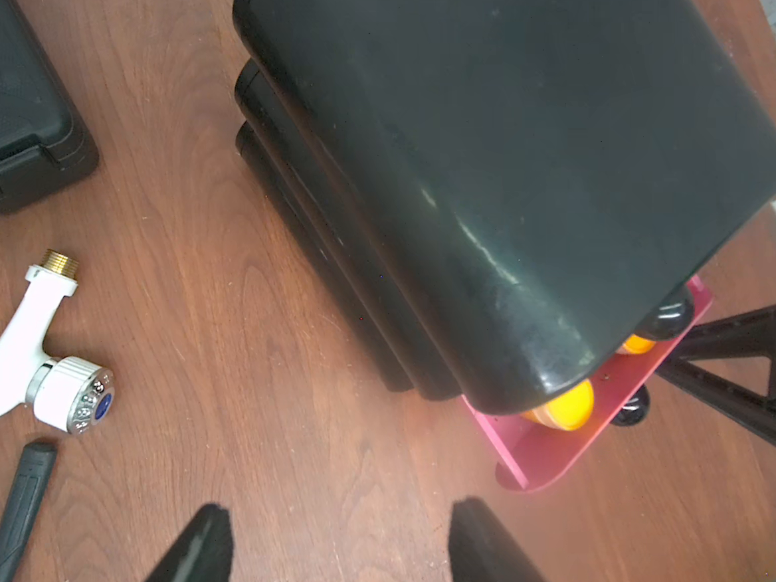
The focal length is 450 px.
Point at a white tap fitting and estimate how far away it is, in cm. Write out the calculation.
Position in the image: (64, 387)
Edges: (0, 337), (107, 409)
Apparent size = √((107 − 0)² + (409 − 337)²) = 129 px
True size ≈ 7.4 cm
Distance from the camera = focal length × true size / apparent size = 450 × 7.4 / 129 = 25.8 cm
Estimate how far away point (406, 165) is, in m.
0.17
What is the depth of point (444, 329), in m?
0.18
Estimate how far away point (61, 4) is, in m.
0.33
